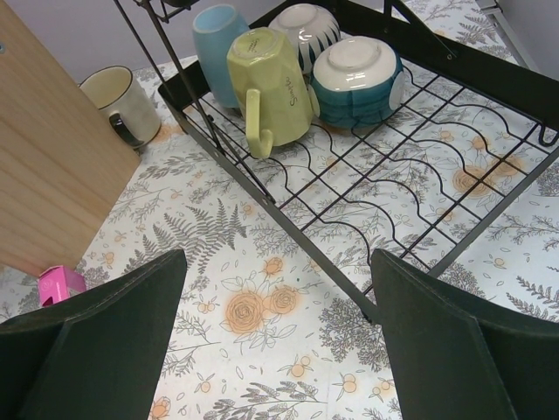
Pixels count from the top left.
Question: The yellow-green mug at pixel (x=271, y=87) width? Give it in cm. Just the number.
Answer: 7.6

Question: Can u tell how long the yellow-green mug at pixel (x=271, y=87) is
Give it in cm. Just the number.
Answer: 12.7

Question: What depth would a depth sensor at the camera report for the cream mug at pixel (x=122, y=105)? Give it in cm. Just the number.
Answer: 44.6

Question: need distance the yellow-green mug at pixel (x=271, y=87) to the cream mug at pixel (x=122, y=105)
Give it in cm. Just the number.
Answer: 21.9

